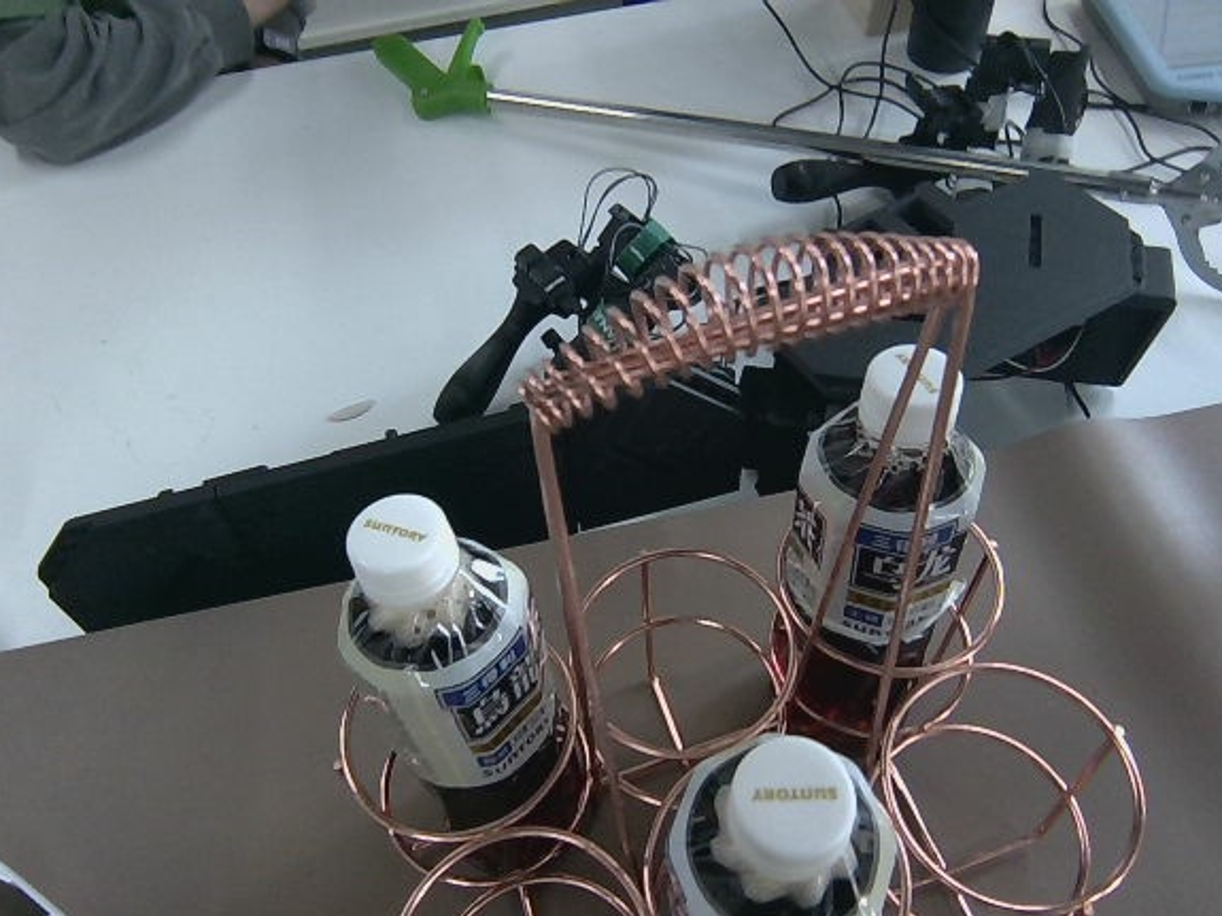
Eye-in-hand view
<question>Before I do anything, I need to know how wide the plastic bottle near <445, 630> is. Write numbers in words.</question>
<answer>six centimetres</answer>
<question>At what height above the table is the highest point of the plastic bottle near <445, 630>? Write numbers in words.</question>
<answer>twenty-two centimetres</answer>
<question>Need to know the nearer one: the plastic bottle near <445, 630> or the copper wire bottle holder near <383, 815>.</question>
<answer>the plastic bottle</answer>
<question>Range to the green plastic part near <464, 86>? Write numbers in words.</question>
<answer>ninety-two centimetres</answer>
